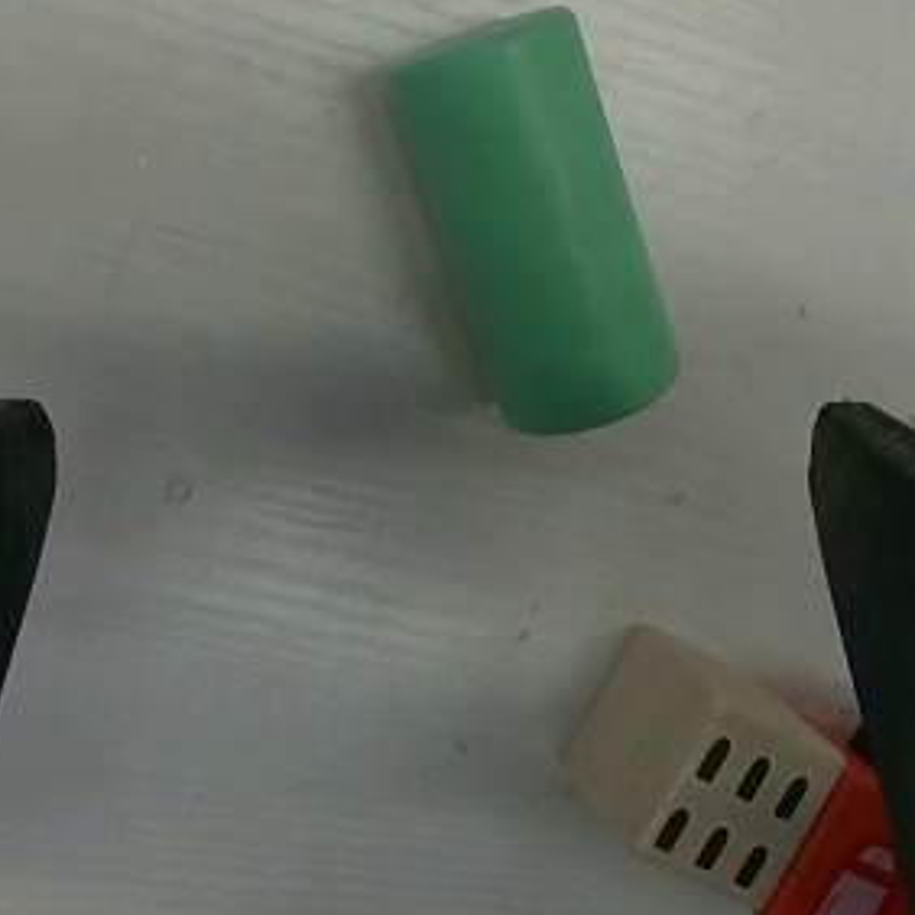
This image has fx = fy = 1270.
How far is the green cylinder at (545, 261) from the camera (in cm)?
18.1
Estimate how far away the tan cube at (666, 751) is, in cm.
20.5
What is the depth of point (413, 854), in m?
0.215
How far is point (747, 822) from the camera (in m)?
0.200
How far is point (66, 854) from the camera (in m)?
0.196
